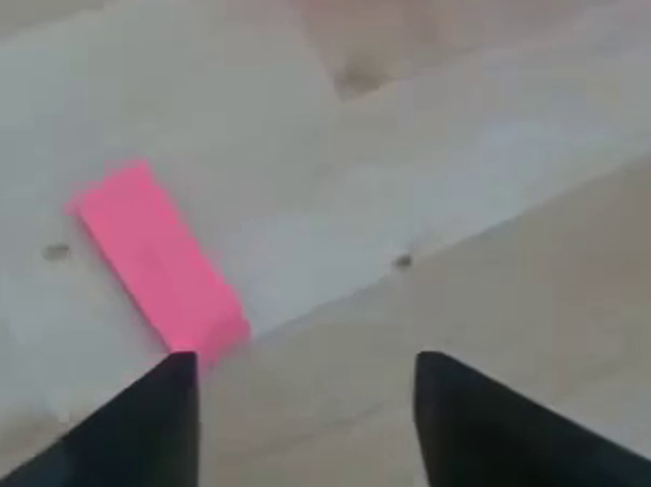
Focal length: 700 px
The real width of the pink eraser at <128, 214> is roughly 1.9cm.
End to end, the pink eraser at <128, 214> spans about 4.9cm.
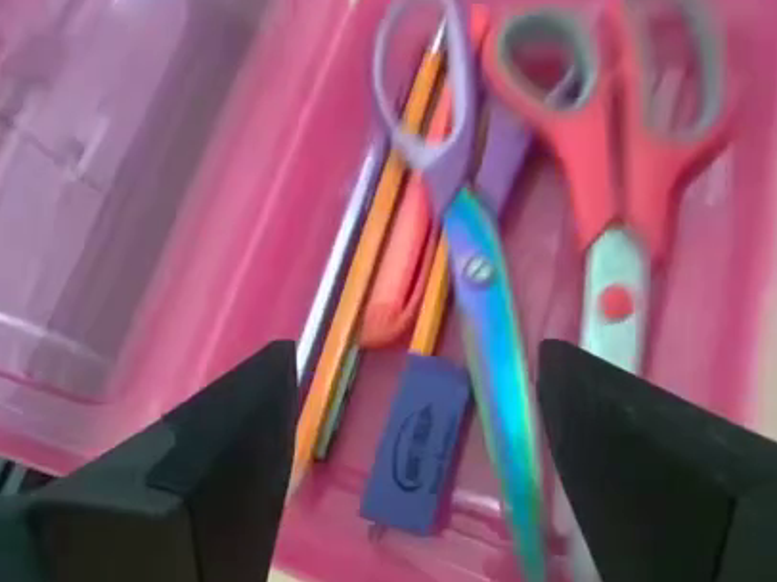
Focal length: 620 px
The real width of the small blue eraser is roughly 2.2cm.
End to end, the small blue eraser spans about 4.9cm.
